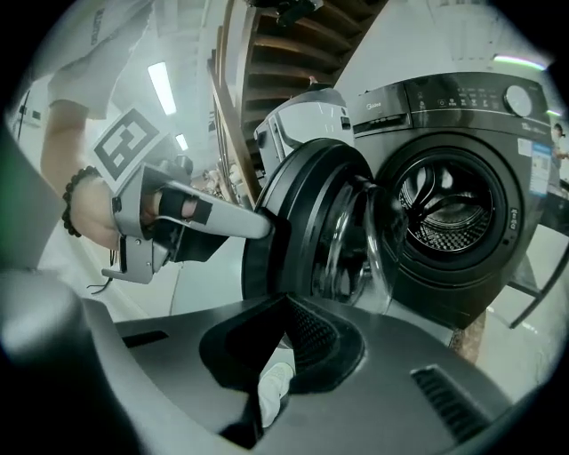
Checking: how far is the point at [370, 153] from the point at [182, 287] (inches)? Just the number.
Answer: 66.1
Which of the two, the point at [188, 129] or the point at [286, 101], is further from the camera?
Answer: point at [188, 129]
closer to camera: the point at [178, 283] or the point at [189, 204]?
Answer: point at [189, 204]
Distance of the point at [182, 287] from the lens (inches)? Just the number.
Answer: 41.4
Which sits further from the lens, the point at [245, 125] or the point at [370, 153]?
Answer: point at [245, 125]
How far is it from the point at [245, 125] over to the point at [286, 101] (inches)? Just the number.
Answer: 38.2
